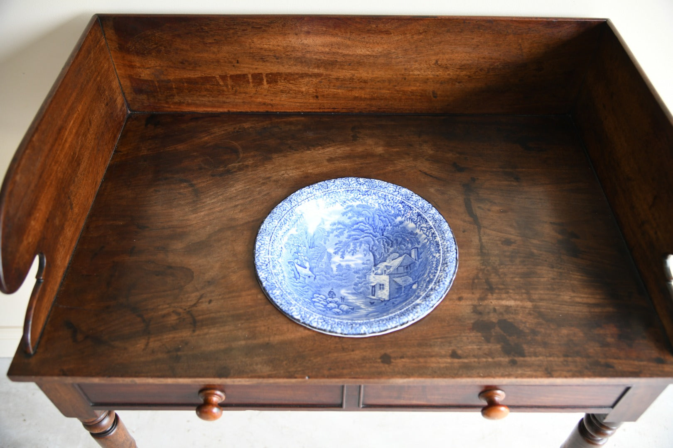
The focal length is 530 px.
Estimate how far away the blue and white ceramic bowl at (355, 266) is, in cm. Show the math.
Endpoints: (253, 256), (457, 256)
Physical size: about 37.4 cm
Size in the image = 457 - 253 = 204 px
Distance = focal length * physical size / size in the image = 530 * 37.4 / 204 = 97.2 cm
